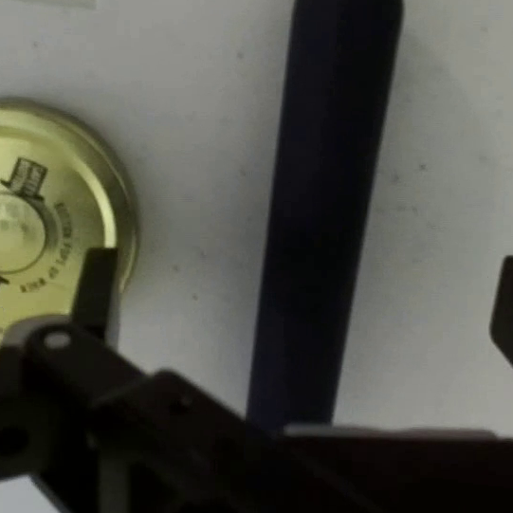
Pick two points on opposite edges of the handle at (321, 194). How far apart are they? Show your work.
Physical size ≈ 2.3 cm
Opposite edges: (271, 187), (370, 202)
Size in the image = √((370 - 271)² + (202 - 187)²) = 100 px
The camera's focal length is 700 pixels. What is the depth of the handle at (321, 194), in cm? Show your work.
Distance = focal length × physical size / size in the image = 700 × 2.3 / 100 = 16.1 cm
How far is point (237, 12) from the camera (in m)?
0.169
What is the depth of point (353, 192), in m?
0.159
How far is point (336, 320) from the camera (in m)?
0.166
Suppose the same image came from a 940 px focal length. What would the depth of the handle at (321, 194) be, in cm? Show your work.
Distance = focal length × physical size / size in the image = 940 × 2.3 / 100 = 21.6 cm
